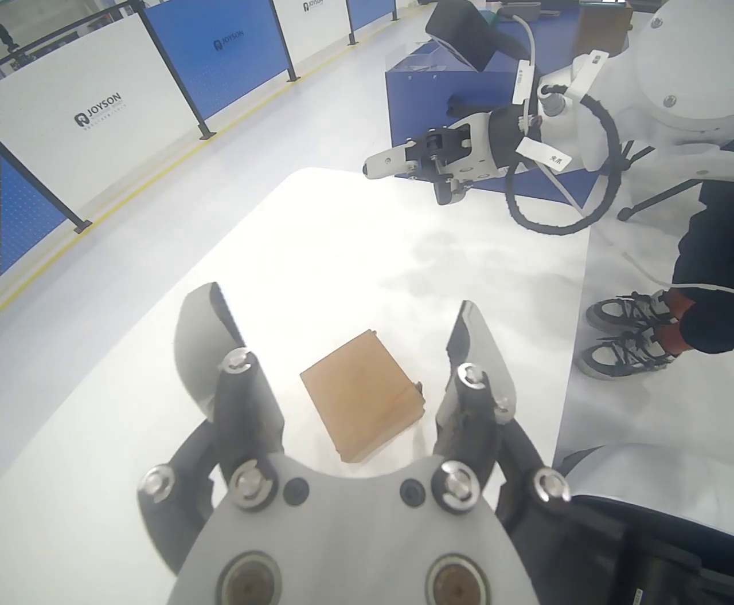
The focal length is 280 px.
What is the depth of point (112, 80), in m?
1.932
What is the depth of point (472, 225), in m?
0.438
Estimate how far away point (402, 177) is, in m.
0.544
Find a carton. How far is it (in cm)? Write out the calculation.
Pixel: (362, 395)
Edge pixels: (323, 422), (402, 370)
Span in the image = √((402 - 323)² + (422 - 370)²) = 95 px
Real span ≈ 7.7 cm
Distance from the camera = focal length · real span / span in the image = 280 · 7.7 / 95 = 22.7 cm
